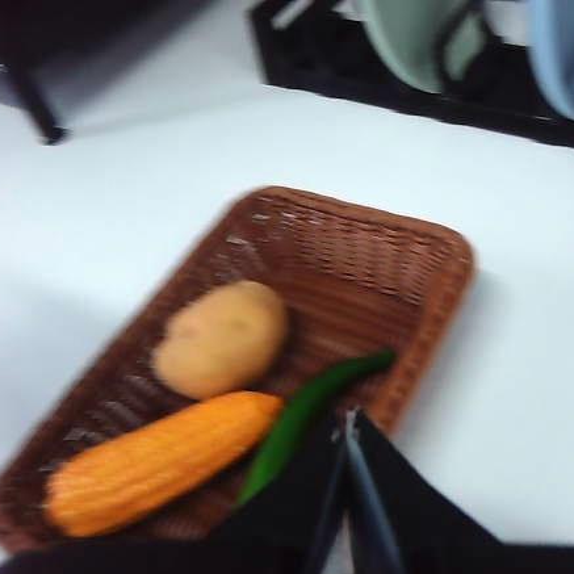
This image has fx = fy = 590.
1. gripper aperture needed for the potato seen at (x=223, y=340)? Answer in cm. Return JSON.
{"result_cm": 6.4}
2. I'm curious how long the potato seen at (x=223, y=340) is. Answer in cm. Return JSON.
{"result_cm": 9.2}
3. please estimate depth for the basket seen at (x=369, y=279)
Answer in cm. Return JSON.
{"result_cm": 44.6}
